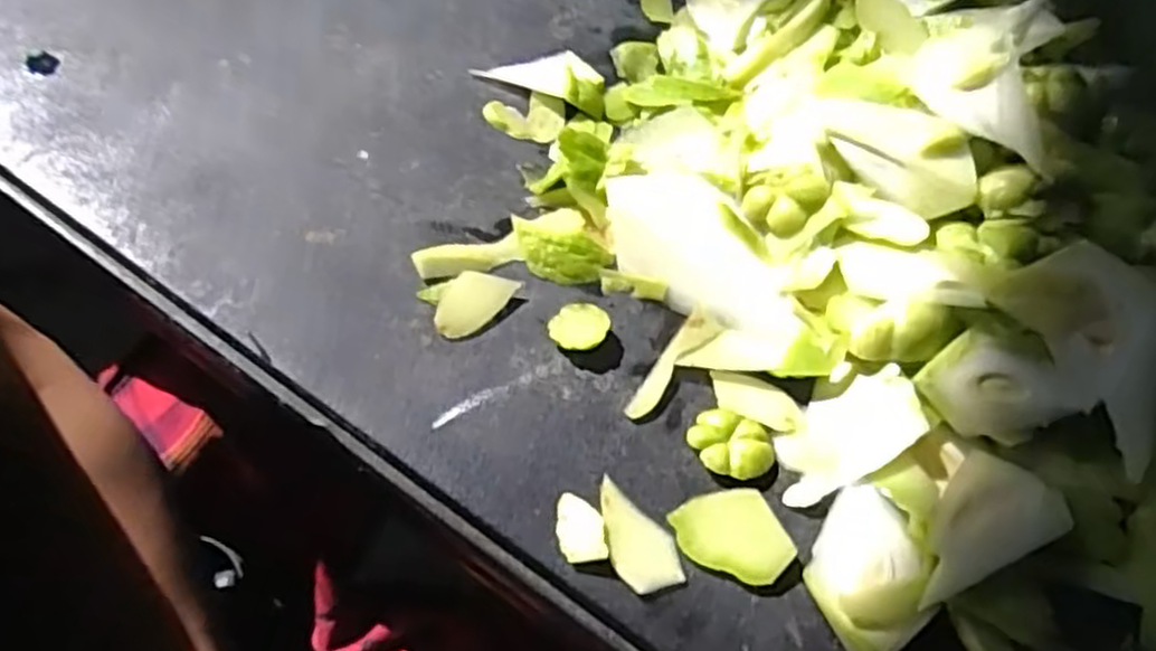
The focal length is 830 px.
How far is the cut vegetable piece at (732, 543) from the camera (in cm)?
34.9
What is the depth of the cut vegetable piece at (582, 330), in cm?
40.2
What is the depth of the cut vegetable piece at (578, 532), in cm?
34.6
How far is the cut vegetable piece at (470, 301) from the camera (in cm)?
40.6
